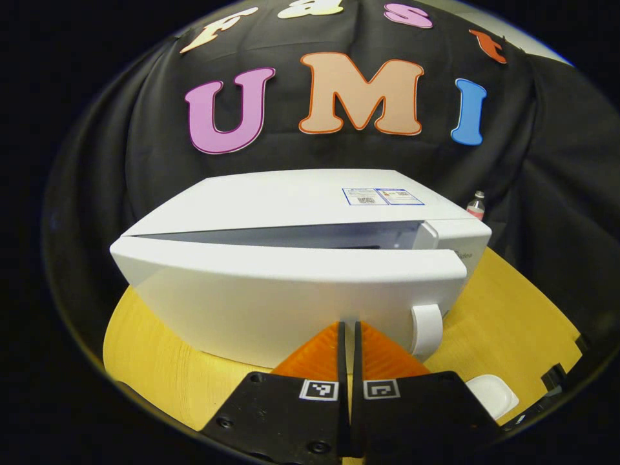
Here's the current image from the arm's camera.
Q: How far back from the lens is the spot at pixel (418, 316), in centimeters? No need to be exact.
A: 11
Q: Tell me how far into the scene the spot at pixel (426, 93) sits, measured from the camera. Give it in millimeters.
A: 401
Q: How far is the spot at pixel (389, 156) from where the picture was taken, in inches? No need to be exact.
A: 21
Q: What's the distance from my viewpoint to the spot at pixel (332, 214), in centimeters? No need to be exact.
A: 18
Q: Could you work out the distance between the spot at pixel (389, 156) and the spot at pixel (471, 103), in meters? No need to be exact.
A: 0.39
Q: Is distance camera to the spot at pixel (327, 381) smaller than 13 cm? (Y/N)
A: Y.
